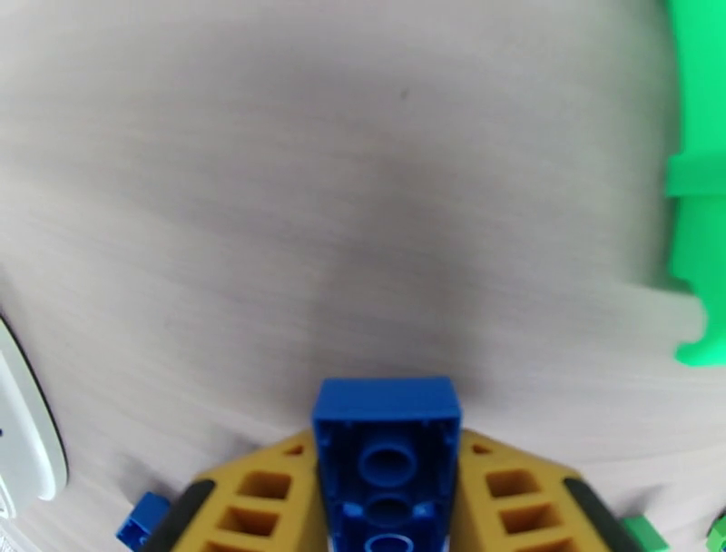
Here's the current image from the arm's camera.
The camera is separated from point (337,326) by 104 millimetres.
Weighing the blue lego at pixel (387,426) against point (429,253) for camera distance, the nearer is the blue lego at pixel (387,426).
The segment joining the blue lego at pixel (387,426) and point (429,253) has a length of 48 millimetres.
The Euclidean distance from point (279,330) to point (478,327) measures 57 millimetres.
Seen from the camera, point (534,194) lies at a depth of 100 millimetres.
